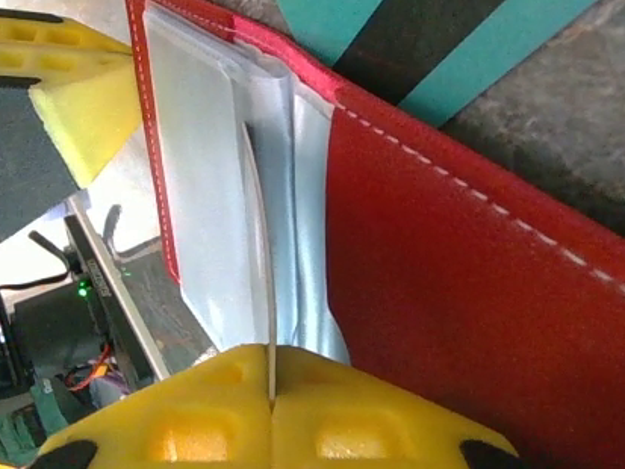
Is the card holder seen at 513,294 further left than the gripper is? No
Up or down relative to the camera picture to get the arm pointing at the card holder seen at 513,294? up
